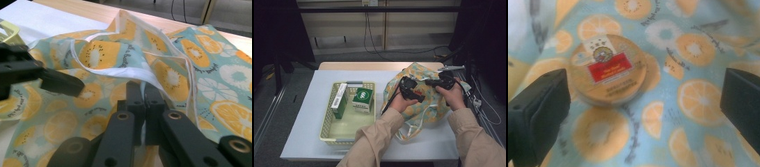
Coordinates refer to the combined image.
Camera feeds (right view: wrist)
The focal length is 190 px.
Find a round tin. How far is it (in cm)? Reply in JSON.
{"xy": [610, 69], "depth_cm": 16.7}
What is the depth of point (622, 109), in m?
0.170
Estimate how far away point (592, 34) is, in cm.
21.7
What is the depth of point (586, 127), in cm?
15.9
